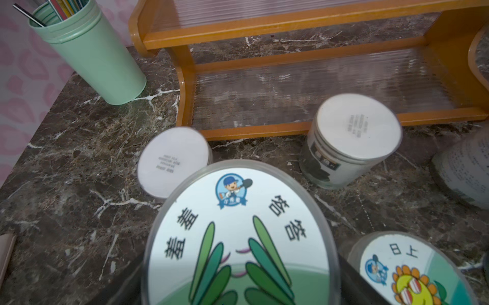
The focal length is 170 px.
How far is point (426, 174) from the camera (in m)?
0.248
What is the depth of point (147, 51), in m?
0.203
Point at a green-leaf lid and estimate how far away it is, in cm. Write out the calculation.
Location: (238, 231)
Edge pixels: (150, 232), (331, 232)
Size in the image = 331 - 150 = 181 px
Physical size ≈ 7.8 cm
Depth = focal length * physical size / size in the image = 170 * 7.8 / 181 = 7.3 cm
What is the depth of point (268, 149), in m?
0.295
